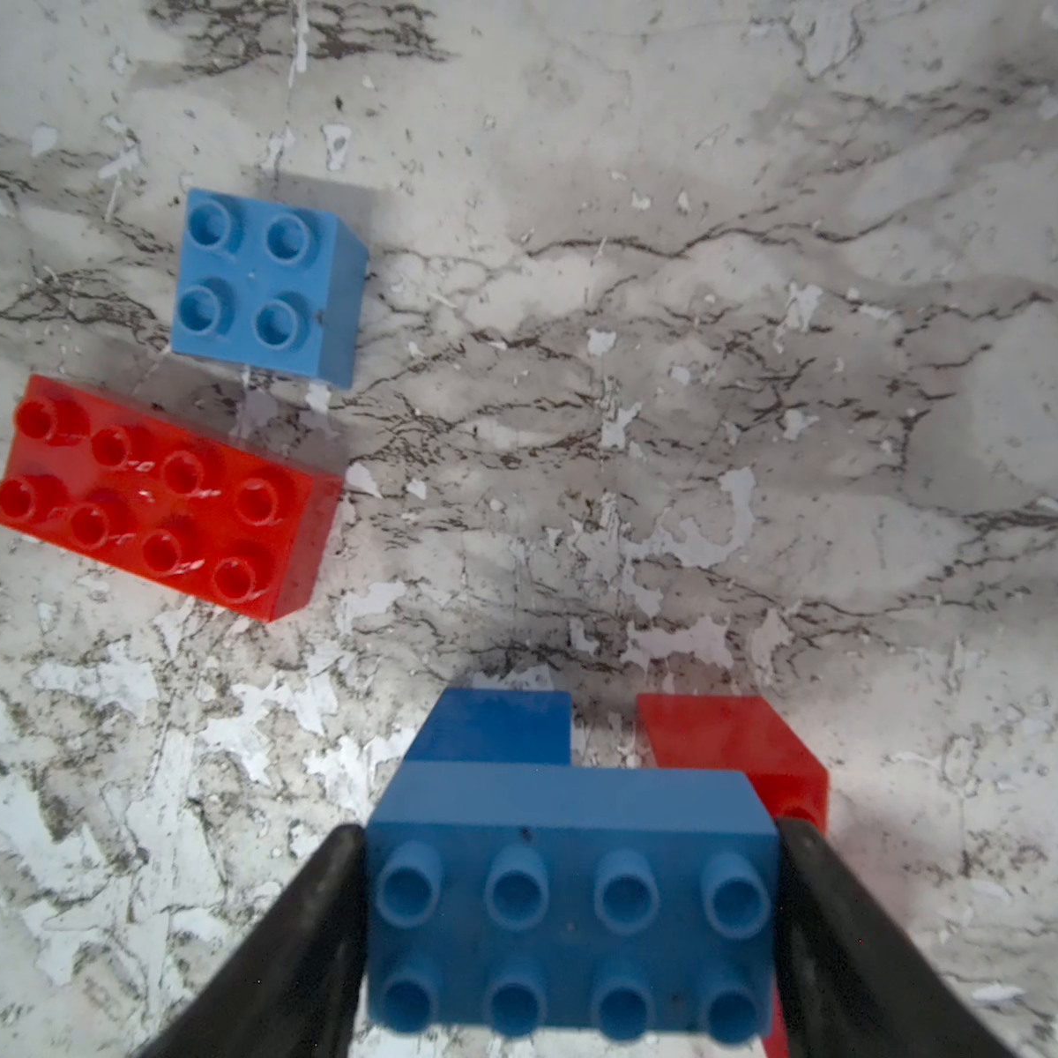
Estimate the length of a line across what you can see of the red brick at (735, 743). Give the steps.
Real size ≈ 4.5 cm
Opposite edges: (637, 700), (830, 785)
Size in the image = √((830 - 637)² + (785 - 700)²) = 211 px
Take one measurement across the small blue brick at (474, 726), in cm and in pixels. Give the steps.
Real size ≈ 3.1 cm
Opposite edges: (423, 725), (570, 728)
Size in the image = √((570 - 423)² + (728 - 725)²) = 147 px
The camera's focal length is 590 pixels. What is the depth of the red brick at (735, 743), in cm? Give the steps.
Distance = focal length × real size / size in the image = 590 × 4.5 / 211 = 12.6 cm
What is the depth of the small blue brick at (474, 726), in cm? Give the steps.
Distance = focal length × real size / size in the image = 590 × 3.1 / 147 = 12.4 cm
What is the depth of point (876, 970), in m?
0.067
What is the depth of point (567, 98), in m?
0.139
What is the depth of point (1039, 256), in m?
0.139
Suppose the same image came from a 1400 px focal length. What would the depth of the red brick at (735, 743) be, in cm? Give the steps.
Distance = focal length × real size / size in the image = 1400 × 4.5 / 211 = 29.9 cm
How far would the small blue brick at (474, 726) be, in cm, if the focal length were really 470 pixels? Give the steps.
Distance = focal length × real size / size in the image = 470 × 3.1 / 147 = 9.9 cm
